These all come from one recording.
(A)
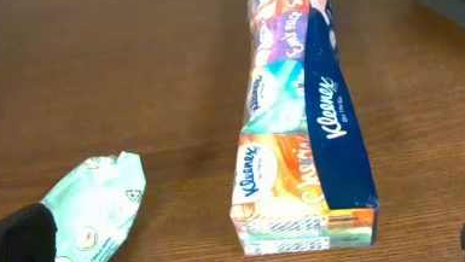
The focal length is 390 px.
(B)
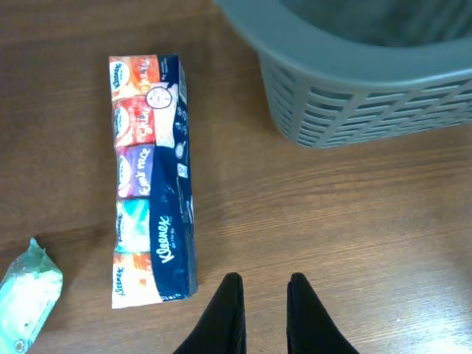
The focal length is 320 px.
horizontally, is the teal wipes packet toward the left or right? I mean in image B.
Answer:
left
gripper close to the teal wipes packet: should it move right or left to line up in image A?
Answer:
left
